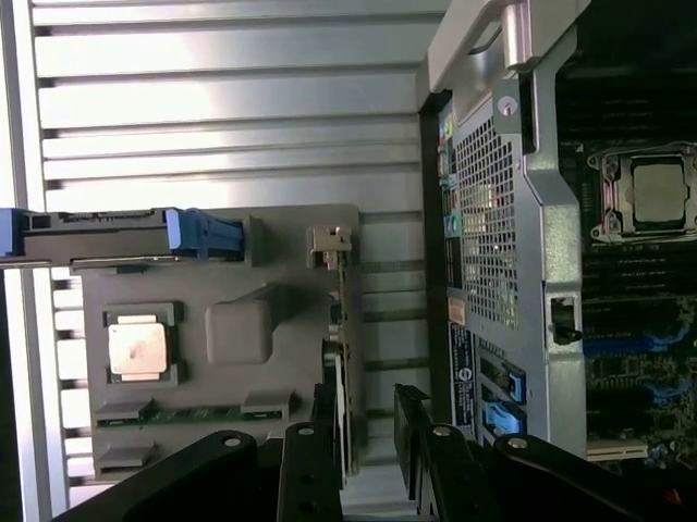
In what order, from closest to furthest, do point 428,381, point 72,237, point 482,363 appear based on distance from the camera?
point 72,237 < point 482,363 < point 428,381

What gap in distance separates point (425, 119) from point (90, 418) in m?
0.34

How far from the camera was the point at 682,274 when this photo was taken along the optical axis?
33.2 cm

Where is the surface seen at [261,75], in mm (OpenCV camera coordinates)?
(-68, -152, 340)

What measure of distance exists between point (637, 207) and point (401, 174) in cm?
18.3

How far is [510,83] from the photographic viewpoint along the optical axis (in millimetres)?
190

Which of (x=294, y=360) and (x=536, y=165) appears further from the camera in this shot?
(x=294, y=360)

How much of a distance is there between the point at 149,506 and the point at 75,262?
0.470ft

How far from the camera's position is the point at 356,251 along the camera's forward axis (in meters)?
0.34

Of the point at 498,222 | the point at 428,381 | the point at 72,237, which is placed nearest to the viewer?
the point at 72,237

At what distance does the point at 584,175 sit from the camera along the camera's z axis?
12.90 inches

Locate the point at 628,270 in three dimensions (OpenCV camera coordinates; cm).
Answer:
(21.9, 0.3, 33.0)

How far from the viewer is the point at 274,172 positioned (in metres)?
0.34

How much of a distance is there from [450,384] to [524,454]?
0.25 m

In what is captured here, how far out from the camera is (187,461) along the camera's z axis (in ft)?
0.29

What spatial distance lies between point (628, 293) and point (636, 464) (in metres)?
0.14

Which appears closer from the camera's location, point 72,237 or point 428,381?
point 72,237

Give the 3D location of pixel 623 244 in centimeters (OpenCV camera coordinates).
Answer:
(21.3, -1.7, 32.7)

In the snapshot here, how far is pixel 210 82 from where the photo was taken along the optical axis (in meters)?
0.34

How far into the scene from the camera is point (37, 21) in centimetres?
33.9

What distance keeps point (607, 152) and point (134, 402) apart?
1.359ft

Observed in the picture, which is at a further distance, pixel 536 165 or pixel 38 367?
pixel 38 367

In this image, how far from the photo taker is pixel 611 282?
33.0 centimetres
